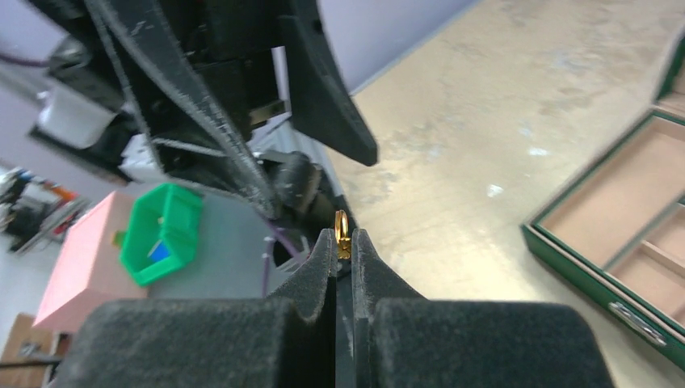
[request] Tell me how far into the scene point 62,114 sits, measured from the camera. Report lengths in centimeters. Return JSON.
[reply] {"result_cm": 38}
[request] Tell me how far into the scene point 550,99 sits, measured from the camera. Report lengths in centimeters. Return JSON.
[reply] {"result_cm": 45}
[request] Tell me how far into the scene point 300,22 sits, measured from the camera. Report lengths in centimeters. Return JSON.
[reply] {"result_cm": 18}
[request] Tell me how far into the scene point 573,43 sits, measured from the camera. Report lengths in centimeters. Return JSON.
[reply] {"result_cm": 47}
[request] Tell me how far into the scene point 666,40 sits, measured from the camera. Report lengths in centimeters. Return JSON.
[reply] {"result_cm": 41}
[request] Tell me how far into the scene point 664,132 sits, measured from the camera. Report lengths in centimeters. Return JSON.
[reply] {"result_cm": 32}
